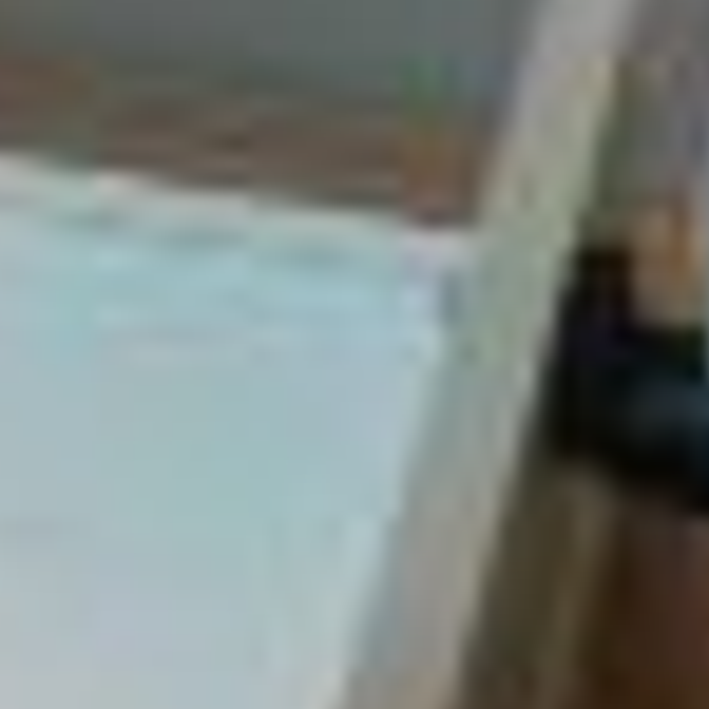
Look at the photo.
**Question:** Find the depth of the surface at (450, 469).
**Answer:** ~25.9 centimetres.

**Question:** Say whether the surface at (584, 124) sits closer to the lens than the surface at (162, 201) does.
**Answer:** Yep.

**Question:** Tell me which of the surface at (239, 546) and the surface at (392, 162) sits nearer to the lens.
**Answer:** The surface at (239, 546).

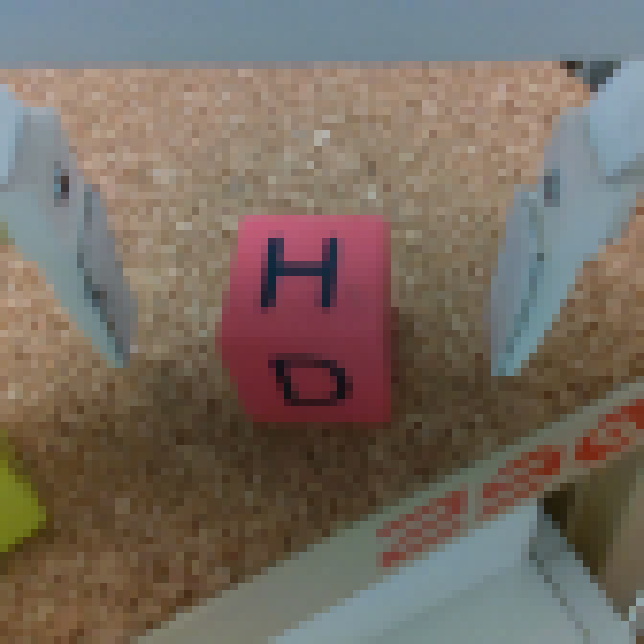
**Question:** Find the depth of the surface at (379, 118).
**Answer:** ~25.6 centimetres.

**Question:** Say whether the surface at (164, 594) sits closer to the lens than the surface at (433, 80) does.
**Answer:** Yep.

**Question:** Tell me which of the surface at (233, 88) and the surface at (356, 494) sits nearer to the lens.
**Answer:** The surface at (356, 494).

